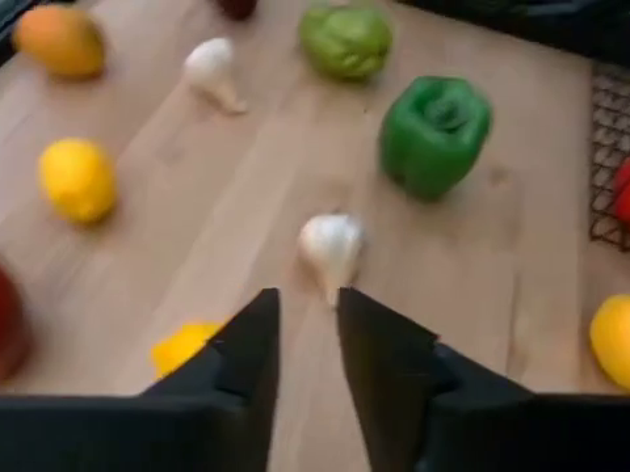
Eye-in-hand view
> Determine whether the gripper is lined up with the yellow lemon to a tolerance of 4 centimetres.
No.
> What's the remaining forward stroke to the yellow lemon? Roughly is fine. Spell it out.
Ten centimetres.
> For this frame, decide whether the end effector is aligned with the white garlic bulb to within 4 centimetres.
No.
